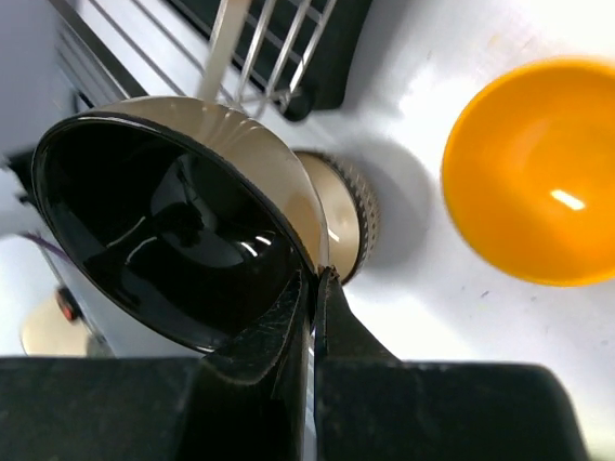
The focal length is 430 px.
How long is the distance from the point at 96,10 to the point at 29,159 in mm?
246

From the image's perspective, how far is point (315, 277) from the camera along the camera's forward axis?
13.1 cm

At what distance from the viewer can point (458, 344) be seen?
0.325 meters

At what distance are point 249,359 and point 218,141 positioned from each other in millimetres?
70

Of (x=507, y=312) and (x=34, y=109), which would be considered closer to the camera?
(x=507, y=312)

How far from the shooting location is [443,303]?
32.6cm

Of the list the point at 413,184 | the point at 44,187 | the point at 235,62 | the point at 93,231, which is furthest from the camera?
the point at 235,62

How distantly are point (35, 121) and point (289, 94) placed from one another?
0.654 metres

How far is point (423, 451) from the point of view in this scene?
0.095 ft

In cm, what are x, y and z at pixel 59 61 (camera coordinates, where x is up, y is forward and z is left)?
(27.1, 69.4, 39.6)

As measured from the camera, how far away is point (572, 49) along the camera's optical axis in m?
0.227

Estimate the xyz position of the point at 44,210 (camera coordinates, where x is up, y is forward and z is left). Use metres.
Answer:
(0.008, 0.164, 0.099)

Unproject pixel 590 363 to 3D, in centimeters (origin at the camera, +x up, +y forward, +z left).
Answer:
(-8.5, 26.1, -18.2)

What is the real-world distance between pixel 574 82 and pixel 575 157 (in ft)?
0.147

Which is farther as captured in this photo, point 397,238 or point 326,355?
point 397,238

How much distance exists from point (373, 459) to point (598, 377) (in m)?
0.304

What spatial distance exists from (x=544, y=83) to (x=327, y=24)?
0.141 m

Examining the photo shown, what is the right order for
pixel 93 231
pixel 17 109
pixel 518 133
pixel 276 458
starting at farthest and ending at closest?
1. pixel 17 109
2. pixel 518 133
3. pixel 93 231
4. pixel 276 458

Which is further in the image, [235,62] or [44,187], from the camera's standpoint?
[235,62]

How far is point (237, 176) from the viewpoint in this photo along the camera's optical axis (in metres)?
0.119

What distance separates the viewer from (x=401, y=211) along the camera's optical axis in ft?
1.087

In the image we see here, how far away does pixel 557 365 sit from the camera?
27.6 centimetres

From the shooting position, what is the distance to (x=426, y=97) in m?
0.294
